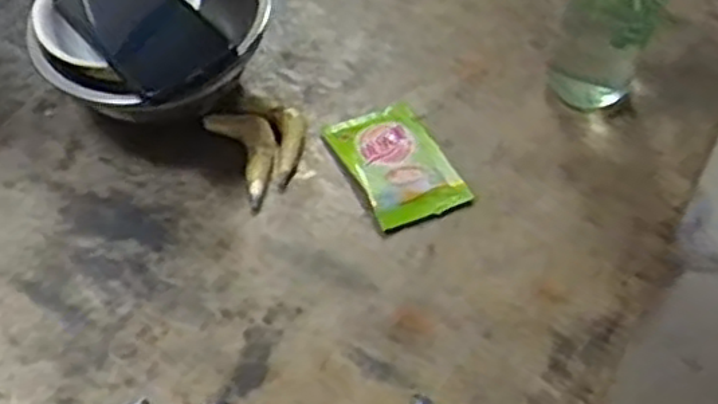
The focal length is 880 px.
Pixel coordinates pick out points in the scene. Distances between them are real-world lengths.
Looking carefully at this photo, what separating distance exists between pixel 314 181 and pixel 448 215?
0.105 m

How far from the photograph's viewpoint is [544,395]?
58.8 cm

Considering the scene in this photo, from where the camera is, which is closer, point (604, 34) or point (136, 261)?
point (136, 261)

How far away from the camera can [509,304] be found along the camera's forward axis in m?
0.629

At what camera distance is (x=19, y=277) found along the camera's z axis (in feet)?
2.017

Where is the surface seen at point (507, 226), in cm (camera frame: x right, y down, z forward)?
(11.0, 1.8, 66.6)

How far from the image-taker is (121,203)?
66.3 centimetres

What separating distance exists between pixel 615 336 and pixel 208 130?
340mm

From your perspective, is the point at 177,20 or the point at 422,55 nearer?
the point at 177,20

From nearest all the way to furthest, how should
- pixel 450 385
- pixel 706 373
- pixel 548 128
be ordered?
pixel 450 385, pixel 548 128, pixel 706 373

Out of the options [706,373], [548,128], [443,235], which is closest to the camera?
[443,235]

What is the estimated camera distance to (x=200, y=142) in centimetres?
69.3

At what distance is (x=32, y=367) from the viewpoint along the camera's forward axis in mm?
573

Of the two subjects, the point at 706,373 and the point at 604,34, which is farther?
the point at 706,373

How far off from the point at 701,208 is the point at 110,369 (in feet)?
4.146

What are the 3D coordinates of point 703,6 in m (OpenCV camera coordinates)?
(0.306, -0.174, 0.815)

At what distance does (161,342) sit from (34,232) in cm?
14.0

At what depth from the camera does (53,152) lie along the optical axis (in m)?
0.684

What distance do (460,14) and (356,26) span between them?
0.314 feet

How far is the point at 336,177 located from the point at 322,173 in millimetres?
11

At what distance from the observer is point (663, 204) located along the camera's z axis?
27.27 inches

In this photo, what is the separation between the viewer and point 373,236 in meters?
0.653

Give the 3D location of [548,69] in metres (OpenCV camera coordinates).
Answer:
(0.158, -0.111, 0.755)
